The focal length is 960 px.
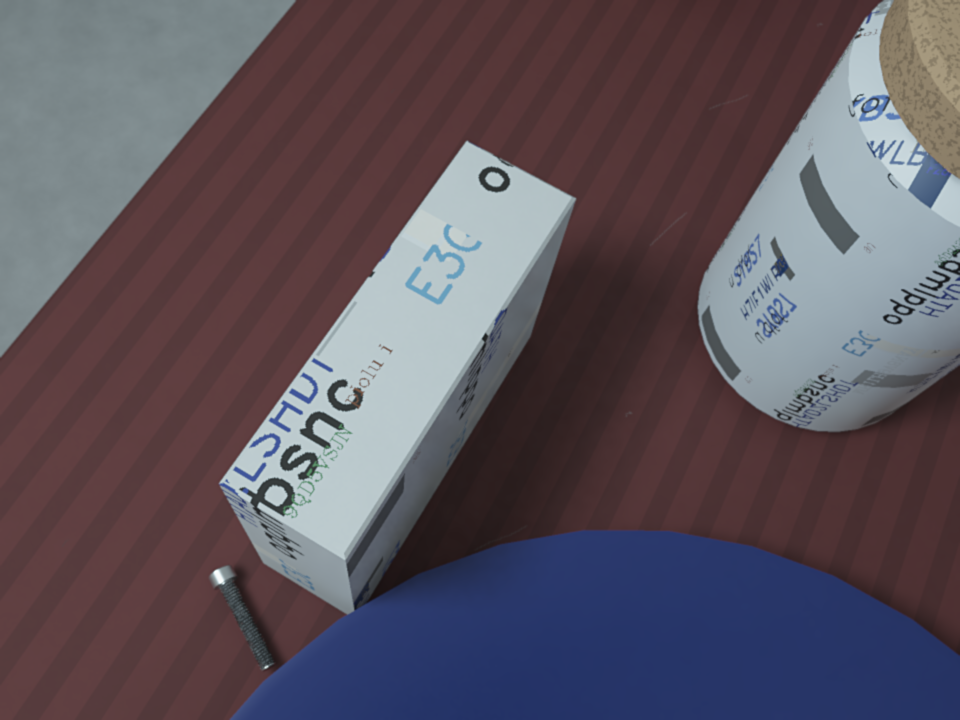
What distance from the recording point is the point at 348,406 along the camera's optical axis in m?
0.183

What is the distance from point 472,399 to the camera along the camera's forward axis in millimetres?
224

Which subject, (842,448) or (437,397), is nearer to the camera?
(437,397)

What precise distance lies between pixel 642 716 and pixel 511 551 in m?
0.050

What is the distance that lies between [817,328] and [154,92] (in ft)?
4.227

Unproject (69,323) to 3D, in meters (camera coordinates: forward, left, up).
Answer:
(0.262, 0.112, 0.010)

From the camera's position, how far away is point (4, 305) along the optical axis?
3.908 ft

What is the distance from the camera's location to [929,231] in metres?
0.180

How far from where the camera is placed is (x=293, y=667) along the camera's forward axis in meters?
0.212

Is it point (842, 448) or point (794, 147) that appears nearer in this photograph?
point (794, 147)

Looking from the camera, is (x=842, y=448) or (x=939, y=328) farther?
(x=842, y=448)

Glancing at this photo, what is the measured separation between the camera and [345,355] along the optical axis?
0.614 ft

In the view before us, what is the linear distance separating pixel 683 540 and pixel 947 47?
0.401 ft

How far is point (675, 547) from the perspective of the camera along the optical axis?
231mm

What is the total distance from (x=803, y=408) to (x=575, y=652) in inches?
3.47

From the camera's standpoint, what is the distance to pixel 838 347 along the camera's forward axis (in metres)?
0.223

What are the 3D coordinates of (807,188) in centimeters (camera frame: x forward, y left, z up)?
(20.5, -7.0, 3.7)
